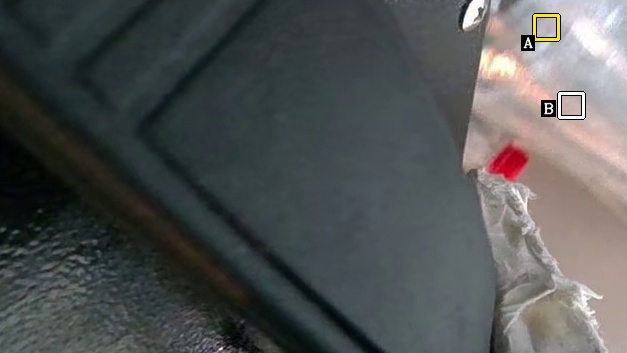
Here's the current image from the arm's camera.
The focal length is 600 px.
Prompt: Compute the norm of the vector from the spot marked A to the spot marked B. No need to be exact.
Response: 6 cm.

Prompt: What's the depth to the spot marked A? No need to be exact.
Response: 32 cm.

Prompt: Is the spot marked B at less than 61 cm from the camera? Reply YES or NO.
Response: YES.

